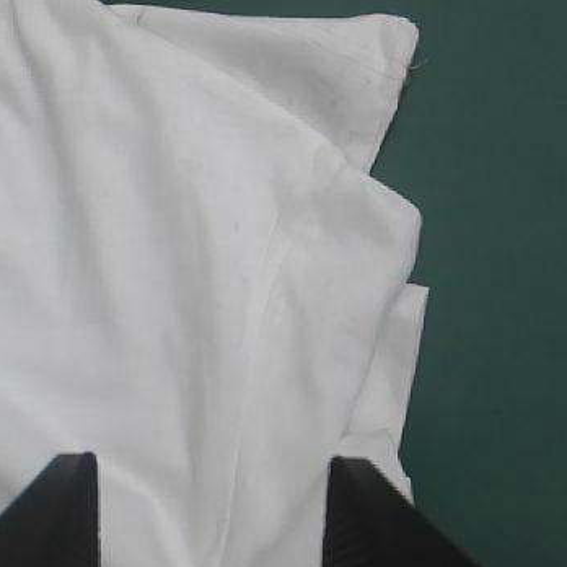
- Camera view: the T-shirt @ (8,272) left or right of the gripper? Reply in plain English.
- Measured against the claw, the T-shirt @ (8,272) lies left.
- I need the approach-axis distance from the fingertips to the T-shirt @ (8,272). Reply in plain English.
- Along the tool axis, the T-shirt @ (8,272) sits beyond the tool tip by 226 mm.
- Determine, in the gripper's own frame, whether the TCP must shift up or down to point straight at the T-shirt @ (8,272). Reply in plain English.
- For pointing at the T-shirt @ (8,272), the required vertical shift in the gripper frame is down.
